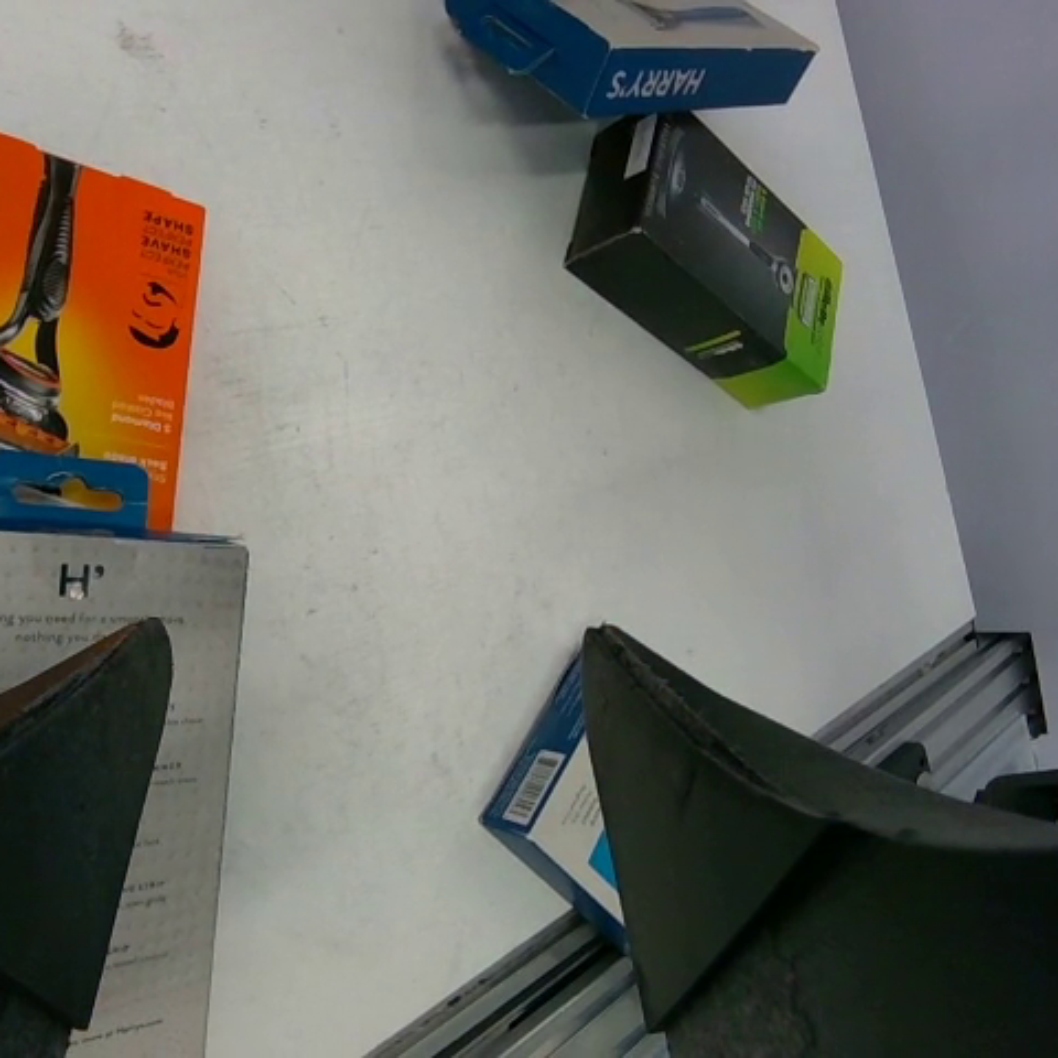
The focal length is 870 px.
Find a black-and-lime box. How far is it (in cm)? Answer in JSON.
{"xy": [684, 236], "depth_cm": 46.4}
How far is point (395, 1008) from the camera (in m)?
0.38
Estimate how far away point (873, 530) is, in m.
0.65
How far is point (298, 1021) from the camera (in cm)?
35.7
